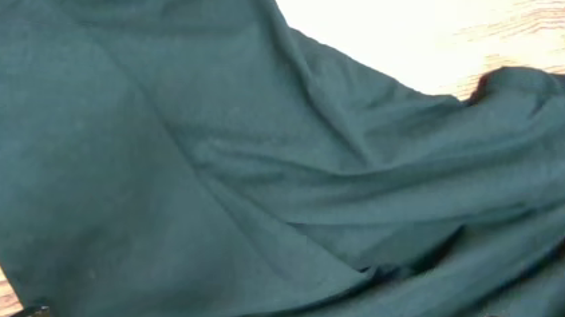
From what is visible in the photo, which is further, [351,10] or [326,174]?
[351,10]

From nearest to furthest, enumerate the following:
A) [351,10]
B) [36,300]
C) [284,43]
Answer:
1. [36,300]
2. [284,43]
3. [351,10]

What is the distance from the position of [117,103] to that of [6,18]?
0.324ft

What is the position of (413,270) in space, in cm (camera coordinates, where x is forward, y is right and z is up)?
(35.1, 10.5, -9.1)

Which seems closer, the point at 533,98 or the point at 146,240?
the point at 146,240

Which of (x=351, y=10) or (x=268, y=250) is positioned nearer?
(x=268, y=250)

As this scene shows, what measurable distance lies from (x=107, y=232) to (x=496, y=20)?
380mm

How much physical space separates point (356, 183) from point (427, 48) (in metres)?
0.14

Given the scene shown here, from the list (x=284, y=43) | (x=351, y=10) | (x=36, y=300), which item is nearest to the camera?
(x=36, y=300)

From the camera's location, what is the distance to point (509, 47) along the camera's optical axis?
0.41 meters

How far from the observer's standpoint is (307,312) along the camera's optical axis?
0.33m

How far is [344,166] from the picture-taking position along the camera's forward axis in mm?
356

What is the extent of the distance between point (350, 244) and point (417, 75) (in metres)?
0.16

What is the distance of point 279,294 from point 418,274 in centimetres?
11.1

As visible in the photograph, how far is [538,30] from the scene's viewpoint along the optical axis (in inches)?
16.39

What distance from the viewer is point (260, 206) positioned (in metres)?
0.34

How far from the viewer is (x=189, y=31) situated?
340mm

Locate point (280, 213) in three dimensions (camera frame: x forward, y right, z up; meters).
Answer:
(0.340, -0.002, -0.043)

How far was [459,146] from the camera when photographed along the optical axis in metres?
0.38

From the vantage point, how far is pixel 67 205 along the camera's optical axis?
0.30m

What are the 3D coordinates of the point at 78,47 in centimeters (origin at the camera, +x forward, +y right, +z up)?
(31.9, -15.1, 8.2)

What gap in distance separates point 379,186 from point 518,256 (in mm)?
129

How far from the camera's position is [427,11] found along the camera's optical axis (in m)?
0.39
